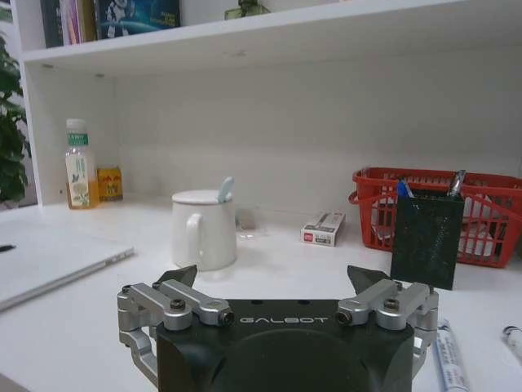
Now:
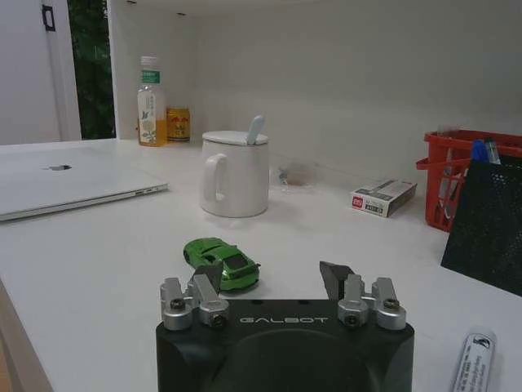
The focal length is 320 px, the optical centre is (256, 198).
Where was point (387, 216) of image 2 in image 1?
[335, 245]
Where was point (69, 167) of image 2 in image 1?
[13, 247]
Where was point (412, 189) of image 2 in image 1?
[343, 219]
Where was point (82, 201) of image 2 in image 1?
[54, 281]
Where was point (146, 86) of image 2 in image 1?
[74, 149]
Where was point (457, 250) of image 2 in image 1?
[399, 264]
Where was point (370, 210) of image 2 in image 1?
[320, 242]
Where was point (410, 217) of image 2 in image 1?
[351, 243]
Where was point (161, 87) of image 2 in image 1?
[90, 149]
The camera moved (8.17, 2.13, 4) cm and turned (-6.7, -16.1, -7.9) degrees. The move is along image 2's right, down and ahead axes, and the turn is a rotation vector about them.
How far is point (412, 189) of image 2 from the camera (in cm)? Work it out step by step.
Match in image 1: (343, 219)
Lens distortion: small
Without the rotation = (343, 219) rotated by (6.7, 16.1, 7.9) degrees = (448, 202)
Shift in x = 448 - 412 = 36 px
Pixels from centre = 448 - 256 = 192 px
Depth = (focal length * move right - pixels from centre * move ahead) / shift = (320 * 8.17 - 192 * 4) / 36 = (2614.4 - 768) / 36 = 1846.4 / 36 = 51.3 cm
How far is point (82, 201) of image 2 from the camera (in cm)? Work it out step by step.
Match in image 1: (54, 281)
Lens distortion: small
Without the rotation = (54, 281) rotated by (6.7, 16.1, 7.9) degrees = (160, 216)
Shift in x = 160 - 82 = 78 px
Pixels from centre = 160 - 256 = -96 px
Depth = (focal length * move right - pixels from centre * move ahead) / shift = (320 * 8.17 - (-96) * 4) / 78 = (2614.4 - (-384)) / 78 = 2998.4 / 78 = 38.4 cm
